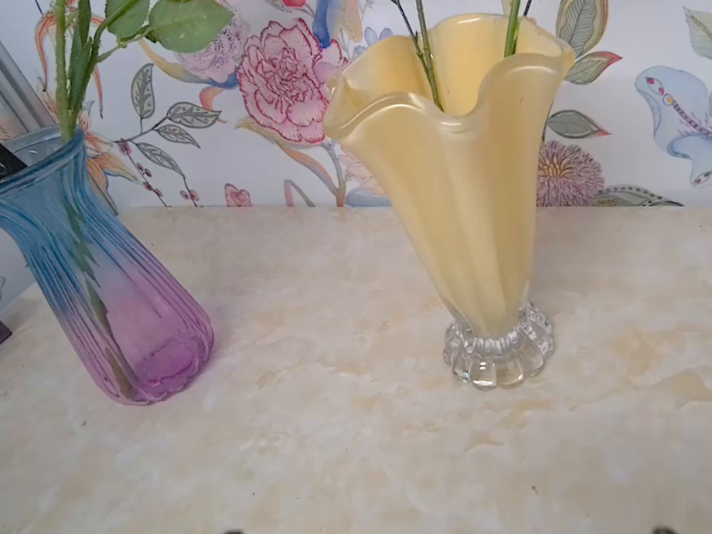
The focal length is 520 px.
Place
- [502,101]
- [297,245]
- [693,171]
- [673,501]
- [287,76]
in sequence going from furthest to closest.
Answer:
[297,245], [287,76], [693,171], [673,501], [502,101]

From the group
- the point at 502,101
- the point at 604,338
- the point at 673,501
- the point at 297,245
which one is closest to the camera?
the point at 502,101

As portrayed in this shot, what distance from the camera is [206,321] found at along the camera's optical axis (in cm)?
53.6

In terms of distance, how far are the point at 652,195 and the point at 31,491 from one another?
2.042 ft

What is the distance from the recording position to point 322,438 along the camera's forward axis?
0.419 metres

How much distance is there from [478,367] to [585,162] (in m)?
0.244

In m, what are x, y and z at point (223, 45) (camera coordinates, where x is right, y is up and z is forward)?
(-0.141, 0.232, 0.621)

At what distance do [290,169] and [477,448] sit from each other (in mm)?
437

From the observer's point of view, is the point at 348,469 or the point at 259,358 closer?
the point at 348,469

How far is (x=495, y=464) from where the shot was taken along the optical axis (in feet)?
1.137

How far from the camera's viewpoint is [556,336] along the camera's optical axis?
407 mm

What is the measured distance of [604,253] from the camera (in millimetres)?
457

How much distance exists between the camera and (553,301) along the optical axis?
437 millimetres

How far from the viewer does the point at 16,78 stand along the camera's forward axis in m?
0.825

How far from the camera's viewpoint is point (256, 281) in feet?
2.034

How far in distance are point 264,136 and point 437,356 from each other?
0.370 m

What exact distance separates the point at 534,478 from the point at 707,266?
9.43 inches

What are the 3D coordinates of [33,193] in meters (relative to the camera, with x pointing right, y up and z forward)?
(-0.223, 0.048, 0.415)

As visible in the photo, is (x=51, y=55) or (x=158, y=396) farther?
(x=51, y=55)

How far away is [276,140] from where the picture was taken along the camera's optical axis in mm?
668

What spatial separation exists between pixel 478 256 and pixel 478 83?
0.113 meters

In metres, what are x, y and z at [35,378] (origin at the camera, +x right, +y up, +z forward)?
(-0.333, -0.112, 0.622)

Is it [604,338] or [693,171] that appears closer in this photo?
[604,338]
